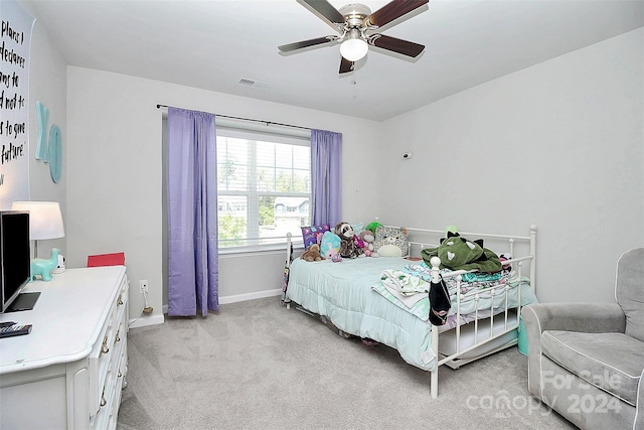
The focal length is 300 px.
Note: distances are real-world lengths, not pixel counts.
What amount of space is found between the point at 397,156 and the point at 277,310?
2559 mm

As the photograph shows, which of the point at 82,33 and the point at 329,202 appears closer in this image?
the point at 82,33

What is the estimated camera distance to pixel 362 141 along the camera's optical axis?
14.3 feet

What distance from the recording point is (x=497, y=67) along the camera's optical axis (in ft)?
8.88

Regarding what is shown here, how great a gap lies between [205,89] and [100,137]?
113 cm

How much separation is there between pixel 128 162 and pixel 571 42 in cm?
391

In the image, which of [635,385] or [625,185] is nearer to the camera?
[635,385]

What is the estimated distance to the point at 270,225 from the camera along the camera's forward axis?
3.88 m

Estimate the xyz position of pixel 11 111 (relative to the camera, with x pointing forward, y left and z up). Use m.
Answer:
(1.60, 1.65, 0.55)

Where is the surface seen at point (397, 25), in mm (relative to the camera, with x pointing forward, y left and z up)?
(2080, -525, 1307)

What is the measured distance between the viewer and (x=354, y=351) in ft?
8.03

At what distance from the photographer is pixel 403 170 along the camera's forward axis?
4.07m

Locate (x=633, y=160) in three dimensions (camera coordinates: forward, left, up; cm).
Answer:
(213, -221, 38)

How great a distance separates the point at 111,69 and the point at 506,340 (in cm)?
419

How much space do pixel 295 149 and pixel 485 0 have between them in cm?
260

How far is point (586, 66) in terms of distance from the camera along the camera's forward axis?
235 centimetres

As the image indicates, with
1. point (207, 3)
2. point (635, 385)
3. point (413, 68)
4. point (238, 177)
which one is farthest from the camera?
point (238, 177)

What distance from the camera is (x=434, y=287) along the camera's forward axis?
5.91 feet

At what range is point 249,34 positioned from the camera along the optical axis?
2.20 m

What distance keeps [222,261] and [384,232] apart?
2.01 m

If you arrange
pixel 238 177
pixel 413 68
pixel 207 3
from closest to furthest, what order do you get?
pixel 207 3, pixel 413 68, pixel 238 177

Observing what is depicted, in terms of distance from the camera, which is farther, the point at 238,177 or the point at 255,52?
the point at 238,177

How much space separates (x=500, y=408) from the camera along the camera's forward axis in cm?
175
